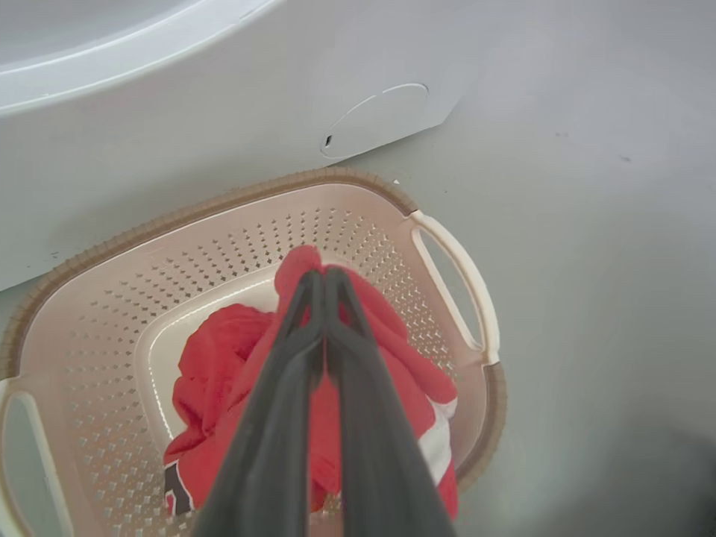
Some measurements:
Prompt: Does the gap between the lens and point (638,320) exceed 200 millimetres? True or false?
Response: true

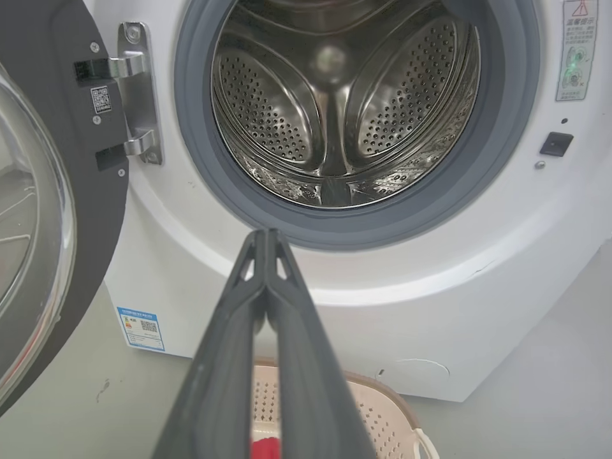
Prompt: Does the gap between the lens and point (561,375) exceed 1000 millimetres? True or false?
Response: false

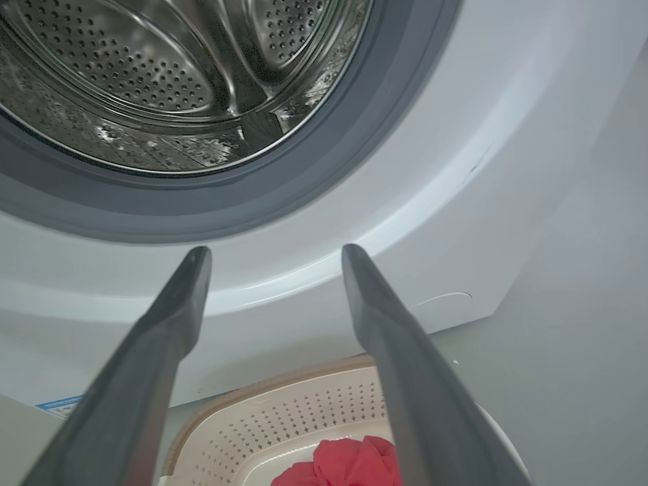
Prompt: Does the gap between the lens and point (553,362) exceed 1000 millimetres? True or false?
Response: false

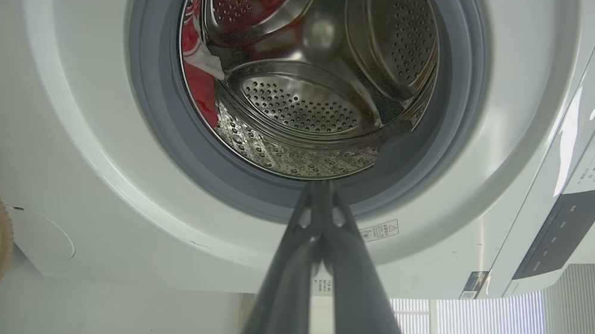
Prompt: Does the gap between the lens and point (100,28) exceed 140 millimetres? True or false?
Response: true

